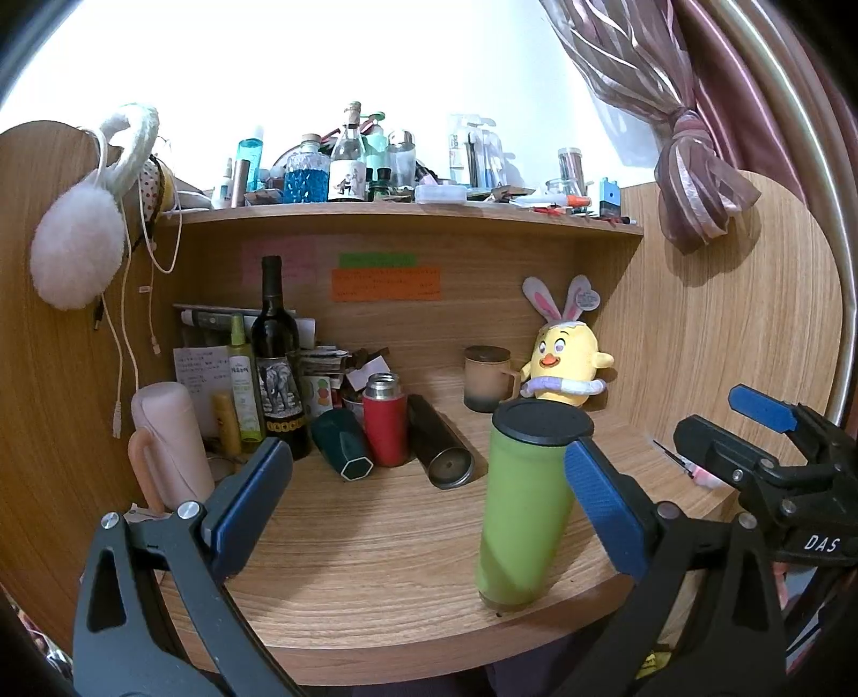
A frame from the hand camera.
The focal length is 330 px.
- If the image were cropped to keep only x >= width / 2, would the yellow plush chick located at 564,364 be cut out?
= no
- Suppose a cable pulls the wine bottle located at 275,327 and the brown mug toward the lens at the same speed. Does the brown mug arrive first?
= no
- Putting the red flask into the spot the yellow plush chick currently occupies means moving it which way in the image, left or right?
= right
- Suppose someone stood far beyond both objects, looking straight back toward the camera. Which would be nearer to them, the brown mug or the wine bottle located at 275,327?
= the brown mug
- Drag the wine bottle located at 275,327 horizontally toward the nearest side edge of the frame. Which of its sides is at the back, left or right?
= right
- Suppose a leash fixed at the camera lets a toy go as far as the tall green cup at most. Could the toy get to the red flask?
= no
